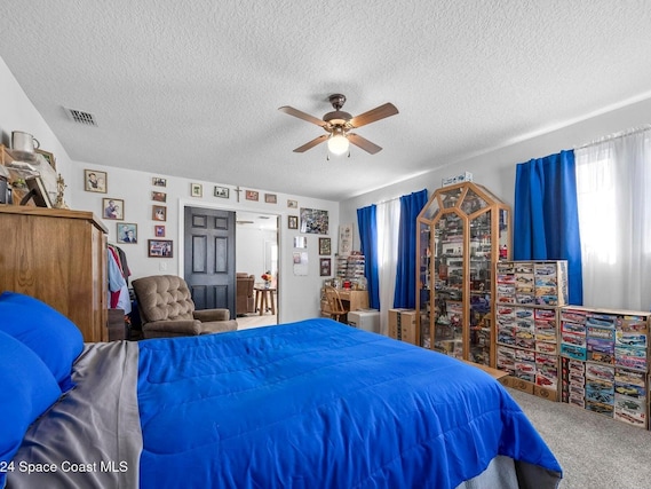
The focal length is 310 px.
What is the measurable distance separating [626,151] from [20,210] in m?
4.25

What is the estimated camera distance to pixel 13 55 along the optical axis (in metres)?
1.98

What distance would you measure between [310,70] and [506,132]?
7.01 feet

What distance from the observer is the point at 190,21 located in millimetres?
1693

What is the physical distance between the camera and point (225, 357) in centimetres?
174

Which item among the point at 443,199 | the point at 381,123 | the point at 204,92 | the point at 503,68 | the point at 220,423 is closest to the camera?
the point at 220,423

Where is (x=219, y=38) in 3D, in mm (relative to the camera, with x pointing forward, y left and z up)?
(1814, 602, 1173)

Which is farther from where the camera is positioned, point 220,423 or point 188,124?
point 188,124

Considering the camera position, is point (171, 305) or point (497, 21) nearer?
point (497, 21)

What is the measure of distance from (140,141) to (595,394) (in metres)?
4.77

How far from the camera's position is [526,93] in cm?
231

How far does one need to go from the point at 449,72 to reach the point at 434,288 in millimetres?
2509

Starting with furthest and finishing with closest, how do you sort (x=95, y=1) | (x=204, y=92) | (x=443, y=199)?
(x=443, y=199)
(x=204, y=92)
(x=95, y=1)

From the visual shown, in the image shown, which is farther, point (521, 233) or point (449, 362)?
point (521, 233)

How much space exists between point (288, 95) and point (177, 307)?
294 centimetres

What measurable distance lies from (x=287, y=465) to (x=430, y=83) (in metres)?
2.37

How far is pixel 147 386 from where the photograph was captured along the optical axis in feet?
4.26

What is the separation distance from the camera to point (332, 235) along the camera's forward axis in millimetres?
6171

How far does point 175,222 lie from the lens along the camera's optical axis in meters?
4.64

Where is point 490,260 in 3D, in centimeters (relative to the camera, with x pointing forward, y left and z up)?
(329, -178, -17)

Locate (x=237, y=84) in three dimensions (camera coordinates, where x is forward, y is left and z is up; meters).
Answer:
(2.27, 0.62, 1.14)

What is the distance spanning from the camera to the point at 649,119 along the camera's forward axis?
238 cm

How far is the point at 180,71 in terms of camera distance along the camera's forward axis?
214 centimetres
